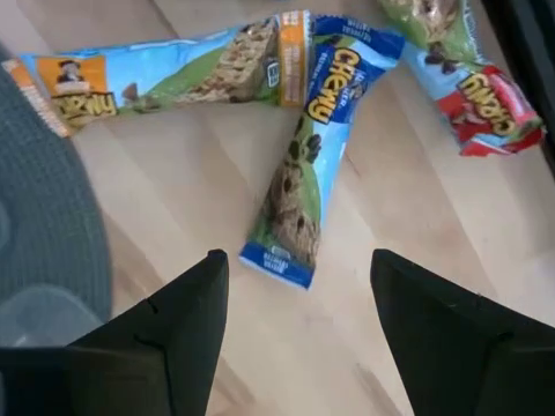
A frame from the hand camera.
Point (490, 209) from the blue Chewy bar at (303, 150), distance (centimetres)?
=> Looks like 11.3 cm.
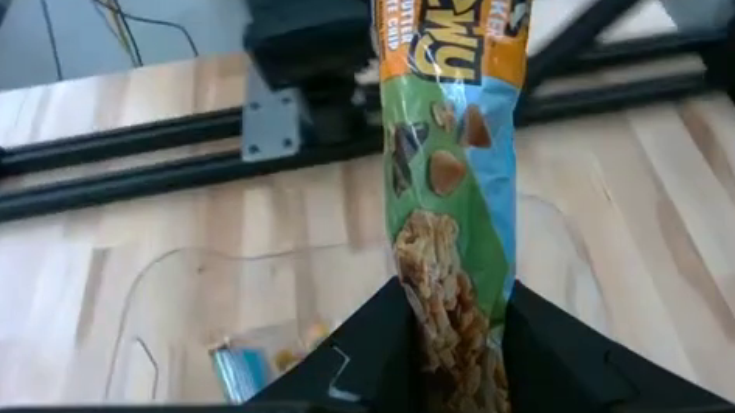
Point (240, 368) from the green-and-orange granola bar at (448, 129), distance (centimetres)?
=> Looks like 29.5 cm.
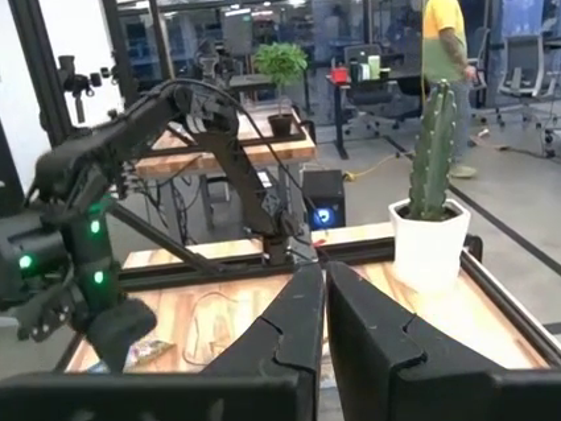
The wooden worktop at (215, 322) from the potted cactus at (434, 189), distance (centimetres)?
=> Looks like 45.2 cm.
